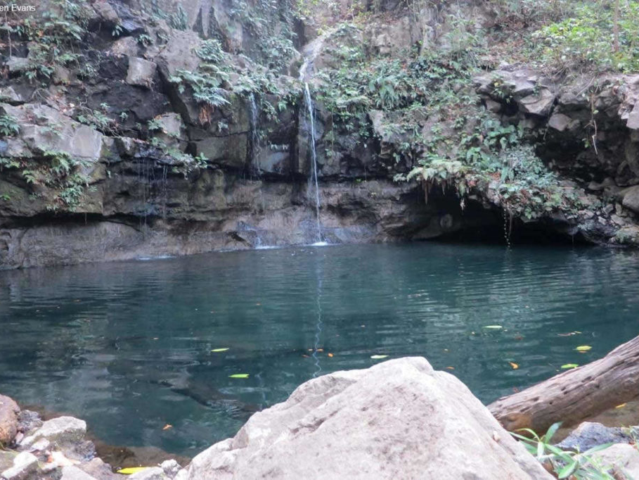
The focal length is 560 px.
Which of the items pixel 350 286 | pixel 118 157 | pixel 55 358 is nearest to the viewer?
pixel 55 358

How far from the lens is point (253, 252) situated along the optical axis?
15770 mm

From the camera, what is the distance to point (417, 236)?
61.3 ft

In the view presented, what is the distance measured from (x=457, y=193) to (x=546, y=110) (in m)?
3.32

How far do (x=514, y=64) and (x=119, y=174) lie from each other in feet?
39.1

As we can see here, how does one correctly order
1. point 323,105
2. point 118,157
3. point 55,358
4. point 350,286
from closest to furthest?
1. point 55,358
2. point 350,286
3. point 118,157
4. point 323,105

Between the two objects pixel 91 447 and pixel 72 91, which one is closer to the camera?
pixel 91 447

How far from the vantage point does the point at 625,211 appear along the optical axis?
15187 millimetres

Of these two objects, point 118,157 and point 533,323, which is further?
point 118,157

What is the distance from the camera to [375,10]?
71.7 feet

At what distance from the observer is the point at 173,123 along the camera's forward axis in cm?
1534

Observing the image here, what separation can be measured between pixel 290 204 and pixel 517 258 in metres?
7.84

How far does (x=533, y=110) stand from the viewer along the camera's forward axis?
15.8 metres

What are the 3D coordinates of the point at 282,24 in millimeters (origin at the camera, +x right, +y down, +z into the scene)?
(-1331, -7853, 20372)

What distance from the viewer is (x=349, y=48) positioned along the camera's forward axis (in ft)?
65.7

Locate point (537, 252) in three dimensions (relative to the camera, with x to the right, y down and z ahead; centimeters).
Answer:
(559, 31, 1434)

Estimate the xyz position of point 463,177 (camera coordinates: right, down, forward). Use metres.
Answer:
(4.14, -1.79, 16.05)

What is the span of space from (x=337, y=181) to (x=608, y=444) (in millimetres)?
16463

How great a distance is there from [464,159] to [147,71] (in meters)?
9.38

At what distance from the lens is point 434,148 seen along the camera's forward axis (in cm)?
1730

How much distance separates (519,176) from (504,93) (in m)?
2.55

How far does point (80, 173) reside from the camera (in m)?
13.6

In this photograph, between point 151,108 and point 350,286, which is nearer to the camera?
point 350,286
